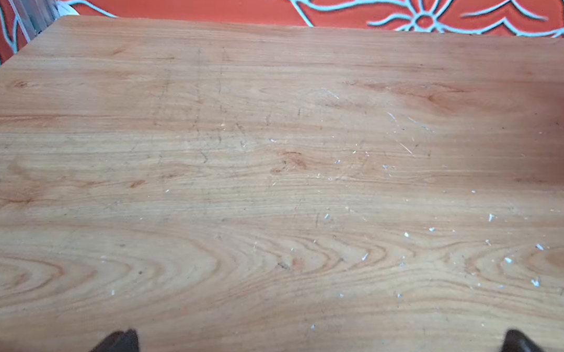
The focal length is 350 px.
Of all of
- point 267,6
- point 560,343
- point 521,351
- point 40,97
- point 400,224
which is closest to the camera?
point 521,351

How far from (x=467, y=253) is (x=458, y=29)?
379 millimetres

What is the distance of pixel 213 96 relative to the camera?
33.8cm

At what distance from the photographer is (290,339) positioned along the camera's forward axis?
0.599ft

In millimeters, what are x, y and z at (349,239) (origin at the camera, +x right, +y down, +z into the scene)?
(44, 37, 222)

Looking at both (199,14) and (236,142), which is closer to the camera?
(236,142)

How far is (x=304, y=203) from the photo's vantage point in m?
0.24

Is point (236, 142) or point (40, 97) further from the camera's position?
point (40, 97)

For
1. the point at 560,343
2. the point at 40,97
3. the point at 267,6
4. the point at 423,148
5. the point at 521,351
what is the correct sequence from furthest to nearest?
the point at 267,6
the point at 40,97
the point at 423,148
the point at 560,343
the point at 521,351

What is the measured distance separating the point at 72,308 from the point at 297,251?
0.12 meters

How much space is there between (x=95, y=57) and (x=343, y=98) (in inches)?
10.53

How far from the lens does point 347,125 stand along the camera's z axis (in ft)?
1.00

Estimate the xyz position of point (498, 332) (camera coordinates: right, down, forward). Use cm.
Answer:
(11.5, 7.7, 18.0)

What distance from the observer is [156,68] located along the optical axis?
1.228 ft

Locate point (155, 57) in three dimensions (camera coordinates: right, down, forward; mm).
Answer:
(-135, -122, 391)

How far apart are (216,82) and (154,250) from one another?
18.7 cm

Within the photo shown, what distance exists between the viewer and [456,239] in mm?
220

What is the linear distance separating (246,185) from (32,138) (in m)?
0.18

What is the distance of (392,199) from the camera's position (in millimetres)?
245

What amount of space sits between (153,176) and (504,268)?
9.48 inches

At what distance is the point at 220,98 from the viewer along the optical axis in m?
0.33

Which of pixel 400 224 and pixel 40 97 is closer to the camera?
pixel 400 224

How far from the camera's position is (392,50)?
0.41m
